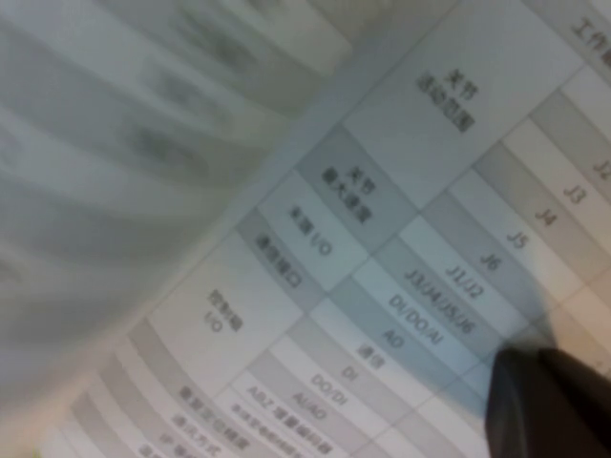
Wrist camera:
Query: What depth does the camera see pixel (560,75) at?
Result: 9.8 centimetres
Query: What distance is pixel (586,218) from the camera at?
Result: 10.4 centimetres
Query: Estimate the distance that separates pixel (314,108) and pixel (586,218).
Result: 5.3 centimetres
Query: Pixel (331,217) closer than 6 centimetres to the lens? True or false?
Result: false
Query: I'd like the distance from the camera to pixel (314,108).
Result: 10.9 centimetres
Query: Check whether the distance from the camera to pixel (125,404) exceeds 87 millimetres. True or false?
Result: true
